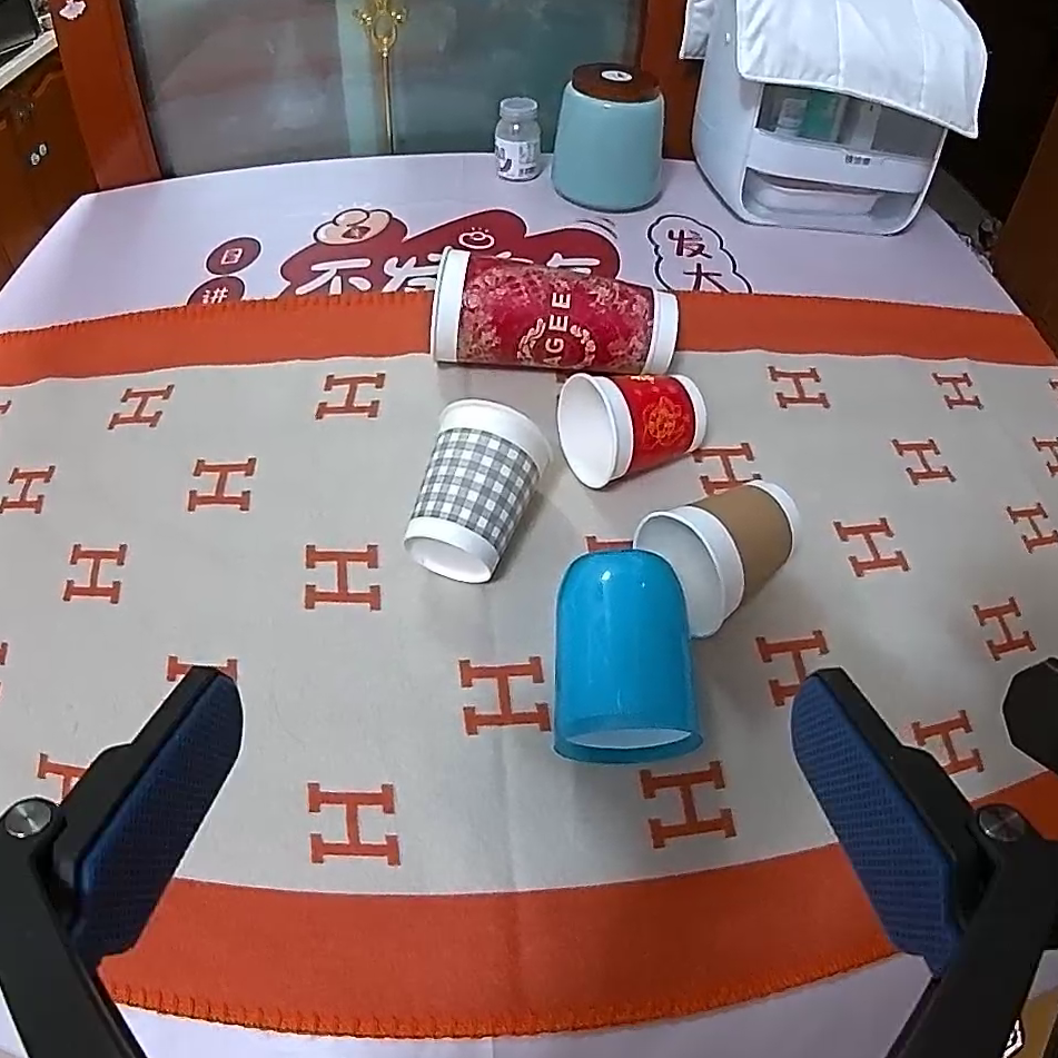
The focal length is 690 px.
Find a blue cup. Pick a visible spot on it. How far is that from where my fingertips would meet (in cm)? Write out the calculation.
Where the fingertips would meet: pixel (508, 663), depth ≈ 13.1 cm
Blue cup: pixel (622, 666), depth ≈ 31.0 cm
Ahead = object depth - fingertip depth = 31.0 - 13.1 = 17.9 cm
Right of the fingertips ≈ 5.3 cm
Down from the fingertips ≈ 5.0 cm
Distance = sqrt(ahead^2 + right^2 + down^2) = sqrt(17.9^2 + 5.3^2 + 5.0^2) = 19.3 cm
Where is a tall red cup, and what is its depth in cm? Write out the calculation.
Location: (511, 315)
Edge pixels: (434, 303), (674, 347)
Span in pixels = sqrt((674 - 434)^2 + (347 - 303)^2) = 244 px
Real span ≈ 16.8 cm
Depth = focal length * real span / span in pixels = 690 * 16.8 / 244 = 47.5 cm
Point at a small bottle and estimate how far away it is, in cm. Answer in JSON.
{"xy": [516, 135], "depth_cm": 65.3}
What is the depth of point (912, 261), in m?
0.645
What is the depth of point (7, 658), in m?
0.346
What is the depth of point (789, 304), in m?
0.572
